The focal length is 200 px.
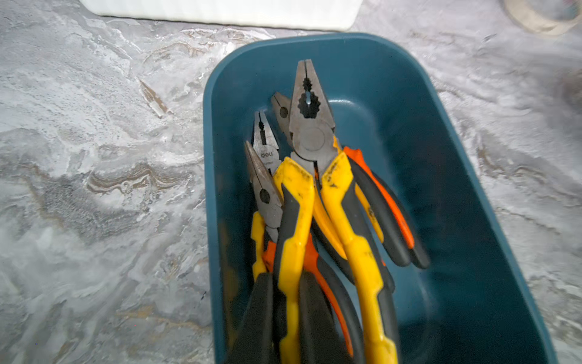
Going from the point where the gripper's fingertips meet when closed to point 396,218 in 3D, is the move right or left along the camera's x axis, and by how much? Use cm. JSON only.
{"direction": "right", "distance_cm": 8.0}

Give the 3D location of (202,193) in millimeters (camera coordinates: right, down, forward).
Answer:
(-75, 17, 179)

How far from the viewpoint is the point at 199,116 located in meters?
0.20

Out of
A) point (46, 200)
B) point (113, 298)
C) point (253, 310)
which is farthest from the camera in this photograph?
point (46, 200)

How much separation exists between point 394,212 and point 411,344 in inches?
3.55

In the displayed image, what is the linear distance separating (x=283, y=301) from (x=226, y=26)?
0.28m

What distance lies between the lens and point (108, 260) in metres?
0.16

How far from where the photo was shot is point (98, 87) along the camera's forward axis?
0.21m

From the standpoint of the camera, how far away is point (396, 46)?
15.9 centimetres

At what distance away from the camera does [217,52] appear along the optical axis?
9.07 inches

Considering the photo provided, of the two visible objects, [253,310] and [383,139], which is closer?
[253,310]

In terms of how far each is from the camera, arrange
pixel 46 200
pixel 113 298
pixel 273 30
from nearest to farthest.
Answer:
pixel 113 298, pixel 46 200, pixel 273 30

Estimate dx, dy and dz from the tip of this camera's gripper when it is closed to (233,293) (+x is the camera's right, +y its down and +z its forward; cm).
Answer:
(-3.1, 1.4, 2.1)

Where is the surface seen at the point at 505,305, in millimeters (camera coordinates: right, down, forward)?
(120, 68, 111)

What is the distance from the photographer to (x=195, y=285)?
0.16 metres

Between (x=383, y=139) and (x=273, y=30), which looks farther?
(x=273, y=30)

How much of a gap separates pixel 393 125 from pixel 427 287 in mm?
126

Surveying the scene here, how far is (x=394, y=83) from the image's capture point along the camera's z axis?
17.1 centimetres

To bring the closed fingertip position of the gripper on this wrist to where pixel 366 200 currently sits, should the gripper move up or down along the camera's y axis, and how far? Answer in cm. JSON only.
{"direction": "up", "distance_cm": 3.2}

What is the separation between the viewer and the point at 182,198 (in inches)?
6.94

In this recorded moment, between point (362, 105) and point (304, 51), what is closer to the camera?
point (304, 51)

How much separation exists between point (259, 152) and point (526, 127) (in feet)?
0.94

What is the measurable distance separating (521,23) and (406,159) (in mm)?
292

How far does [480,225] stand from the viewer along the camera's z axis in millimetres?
121

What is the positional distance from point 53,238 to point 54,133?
94 millimetres

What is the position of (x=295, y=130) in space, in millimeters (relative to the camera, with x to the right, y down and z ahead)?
(4, -21, 111)

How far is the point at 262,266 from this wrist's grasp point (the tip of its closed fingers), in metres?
0.05
